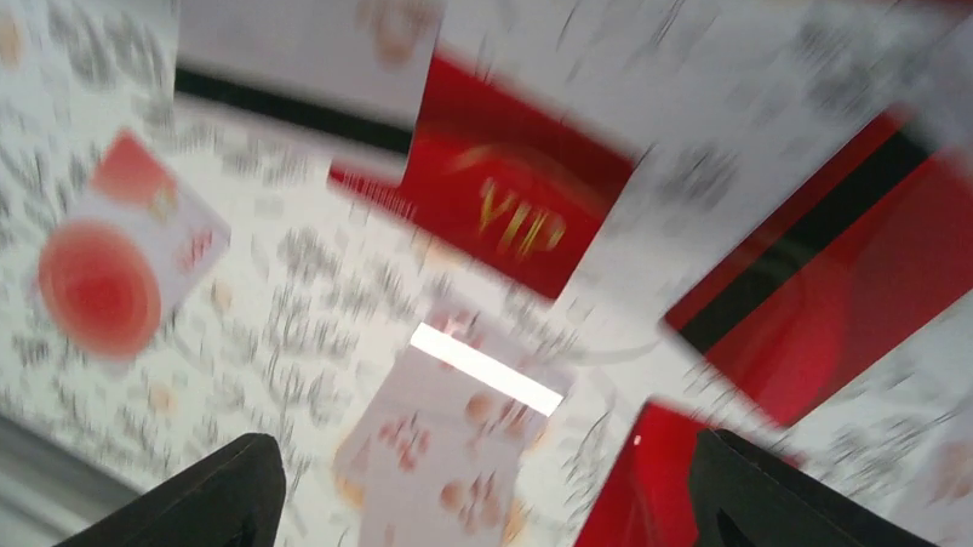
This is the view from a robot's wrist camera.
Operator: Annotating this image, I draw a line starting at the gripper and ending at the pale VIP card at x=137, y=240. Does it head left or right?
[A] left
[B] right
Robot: A
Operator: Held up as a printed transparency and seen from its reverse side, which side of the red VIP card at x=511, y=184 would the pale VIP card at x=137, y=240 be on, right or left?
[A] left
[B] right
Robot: B
